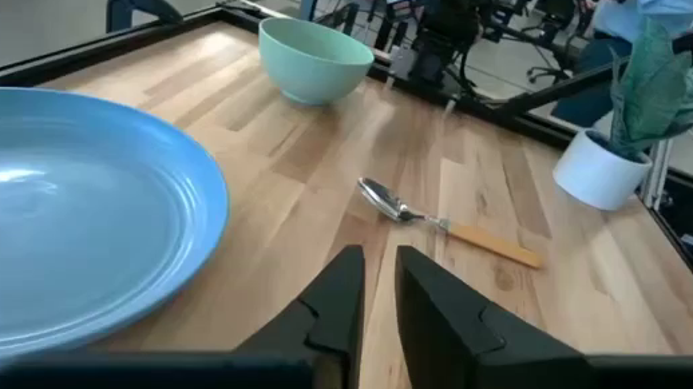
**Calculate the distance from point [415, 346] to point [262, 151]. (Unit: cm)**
Approximately 37.0 centimetres.

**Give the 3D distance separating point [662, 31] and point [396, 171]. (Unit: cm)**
Approximately 32.7 centimetres.

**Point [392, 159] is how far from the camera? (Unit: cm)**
Approximately 50.7 centimetres.

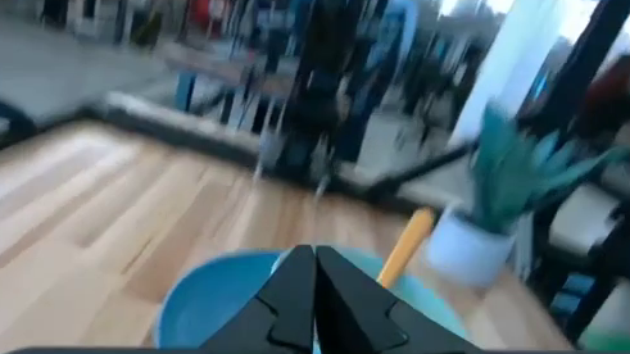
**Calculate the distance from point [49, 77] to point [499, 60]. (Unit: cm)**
Approximately 376.3 centimetres.

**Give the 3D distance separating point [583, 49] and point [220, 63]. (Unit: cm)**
Approximately 144.7 centimetres.

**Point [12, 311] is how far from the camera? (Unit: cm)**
Approximately 28.6 centimetres.

